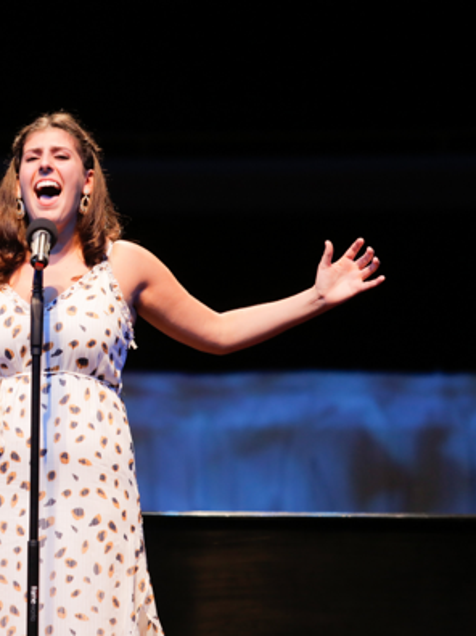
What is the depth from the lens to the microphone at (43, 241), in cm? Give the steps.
Edges: (41, 218), (41, 270)
Physical span across the view ≈ 12.3 cm
Apparent span = 270 - 218 = 52 px
Focal length ≈ 3490 px
Depth = focal length * physical span / apparent span = 3490 * 12.3 / 52 = 825.5 cm
